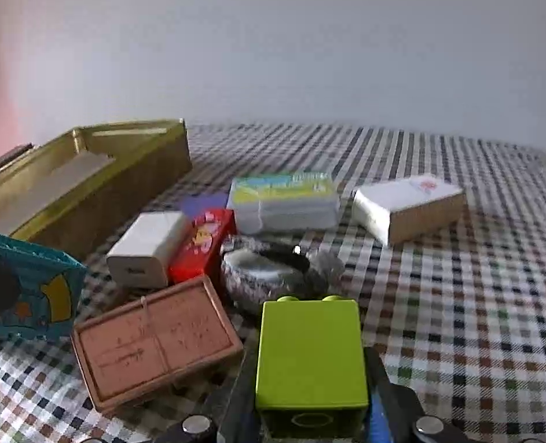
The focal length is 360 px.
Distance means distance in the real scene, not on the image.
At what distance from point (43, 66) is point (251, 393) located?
2.603ft

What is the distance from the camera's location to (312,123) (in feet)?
1.643

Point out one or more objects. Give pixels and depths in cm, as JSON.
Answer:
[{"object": "lime green toy brick", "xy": [310, 359], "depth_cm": 9.6}, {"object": "white block", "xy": [146, 249], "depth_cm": 18.2}, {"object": "brown flat box", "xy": [155, 342], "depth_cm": 14.3}, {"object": "white carton", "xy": [410, 206], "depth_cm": 22.4}, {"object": "red box", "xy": [204, 243], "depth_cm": 19.3}, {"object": "green-topped case", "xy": [285, 197], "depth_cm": 24.3}]

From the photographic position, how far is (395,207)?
223 mm

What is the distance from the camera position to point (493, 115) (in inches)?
16.32

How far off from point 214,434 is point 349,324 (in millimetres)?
52

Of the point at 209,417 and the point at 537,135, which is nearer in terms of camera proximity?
the point at 209,417

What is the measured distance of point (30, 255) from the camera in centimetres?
12.5

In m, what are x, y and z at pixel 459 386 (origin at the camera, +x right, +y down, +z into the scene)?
(0.083, 0.073, 0.132)

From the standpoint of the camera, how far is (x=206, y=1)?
0.453 m

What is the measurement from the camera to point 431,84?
425 millimetres

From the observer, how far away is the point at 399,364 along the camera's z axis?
148mm

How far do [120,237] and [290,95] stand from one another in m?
0.330

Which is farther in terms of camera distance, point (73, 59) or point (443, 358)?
point (73, 59)

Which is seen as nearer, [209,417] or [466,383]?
[209,417]

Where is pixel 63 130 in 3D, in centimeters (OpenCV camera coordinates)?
(-44.5, -20.4, 64.9)

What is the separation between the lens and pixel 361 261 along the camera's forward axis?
0.217 meters

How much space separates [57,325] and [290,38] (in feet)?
1.473
